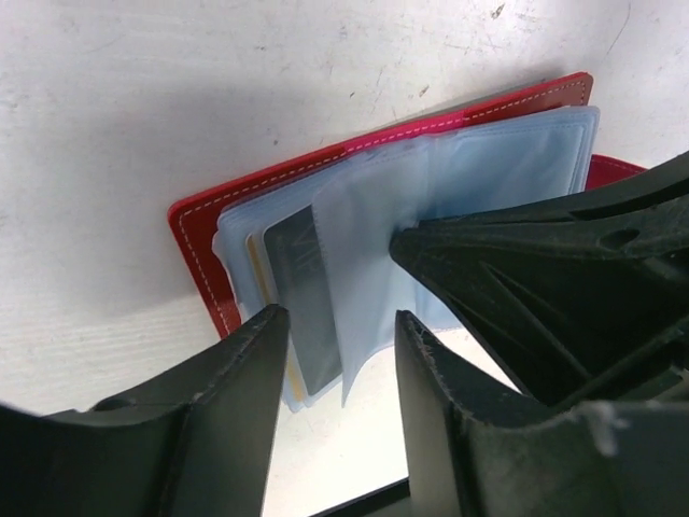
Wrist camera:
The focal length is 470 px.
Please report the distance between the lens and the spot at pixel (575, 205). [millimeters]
~142 mm
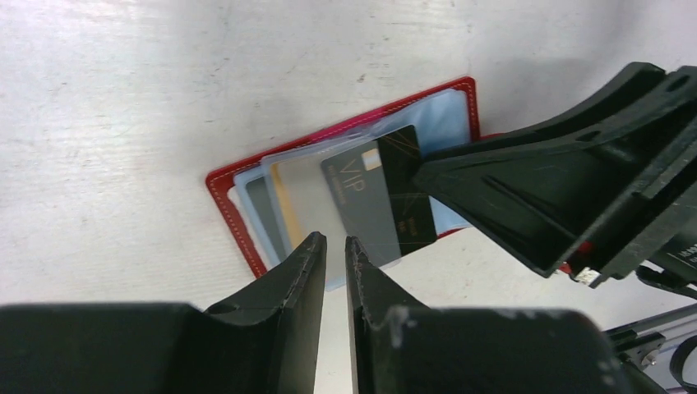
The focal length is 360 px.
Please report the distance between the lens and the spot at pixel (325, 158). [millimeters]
~191 mm
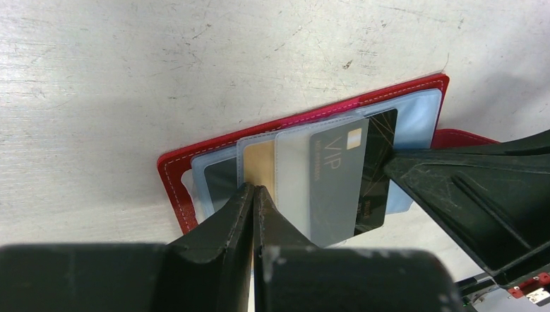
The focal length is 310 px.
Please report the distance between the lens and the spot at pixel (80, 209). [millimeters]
~128 mm
